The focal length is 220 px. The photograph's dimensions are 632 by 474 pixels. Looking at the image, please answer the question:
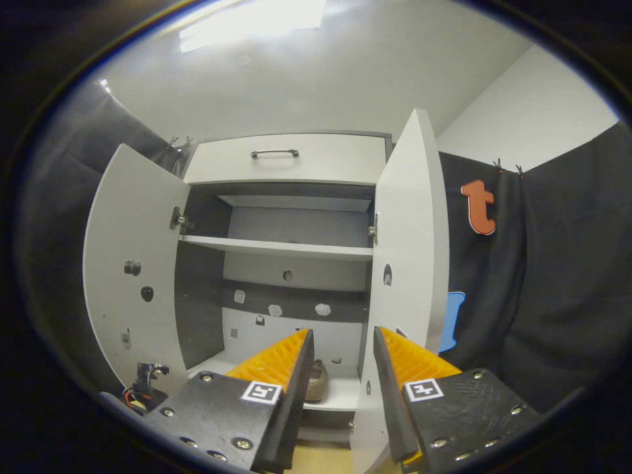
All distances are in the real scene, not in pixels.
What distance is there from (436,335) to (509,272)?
2.652 feet

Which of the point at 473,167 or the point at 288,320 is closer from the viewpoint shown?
the point at 288,320

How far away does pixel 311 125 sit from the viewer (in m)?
1.998

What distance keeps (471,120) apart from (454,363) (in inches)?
86.15

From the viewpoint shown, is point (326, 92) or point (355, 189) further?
point (326, 92)

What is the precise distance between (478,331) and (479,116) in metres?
1.954

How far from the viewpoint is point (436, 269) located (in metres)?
0.136

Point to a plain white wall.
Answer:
(529,116)

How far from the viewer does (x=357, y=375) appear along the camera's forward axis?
0.538 metres

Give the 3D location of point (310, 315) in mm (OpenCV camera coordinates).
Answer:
(-23, 281, 630)

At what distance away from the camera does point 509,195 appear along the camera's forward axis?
645 millimetres

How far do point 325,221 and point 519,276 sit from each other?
84.4 centimetres

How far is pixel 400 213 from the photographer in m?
0.228

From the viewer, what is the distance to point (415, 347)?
0.321 ft

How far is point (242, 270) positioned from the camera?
68.5 centimetres

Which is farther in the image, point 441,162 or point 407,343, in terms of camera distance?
point 441,162

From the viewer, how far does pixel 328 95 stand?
60.82 inches

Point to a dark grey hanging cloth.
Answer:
[567, 264]

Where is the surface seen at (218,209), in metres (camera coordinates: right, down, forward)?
(-0.314, -0.099, 0.621)

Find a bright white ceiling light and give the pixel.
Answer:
(251, 16)
